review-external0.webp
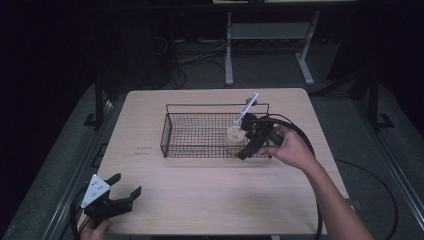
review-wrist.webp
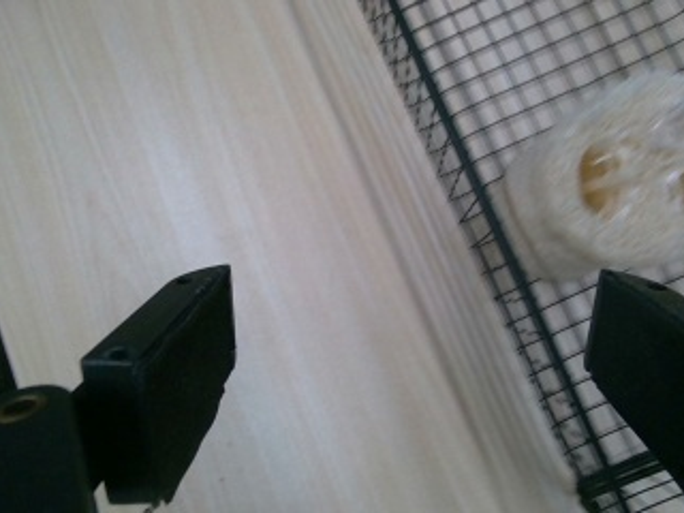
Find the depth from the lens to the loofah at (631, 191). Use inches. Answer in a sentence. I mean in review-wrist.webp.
Its depth is about 5.7 inches.
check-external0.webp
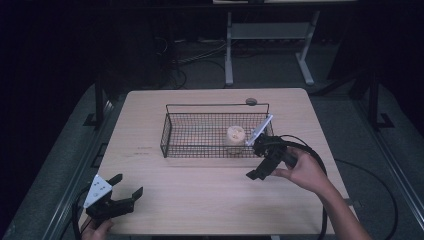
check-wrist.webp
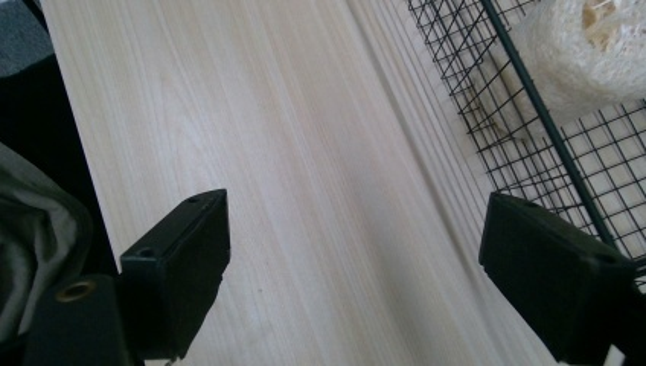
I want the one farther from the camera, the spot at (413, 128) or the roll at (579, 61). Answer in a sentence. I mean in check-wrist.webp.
The spot at (413, 128) lies farther out.
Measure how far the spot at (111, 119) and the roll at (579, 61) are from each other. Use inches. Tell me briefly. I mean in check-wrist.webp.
Somewhere around 10.6 inches.
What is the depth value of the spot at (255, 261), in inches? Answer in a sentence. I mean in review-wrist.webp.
It's 9.5 inches away.
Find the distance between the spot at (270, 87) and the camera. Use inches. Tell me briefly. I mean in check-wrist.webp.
About 8.9 inches.
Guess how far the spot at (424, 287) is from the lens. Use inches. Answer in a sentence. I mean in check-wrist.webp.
The spot at (424, 287) sits about 7.9 inches away.
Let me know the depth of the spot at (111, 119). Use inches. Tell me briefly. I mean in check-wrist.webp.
Depth: 9.1 inches.
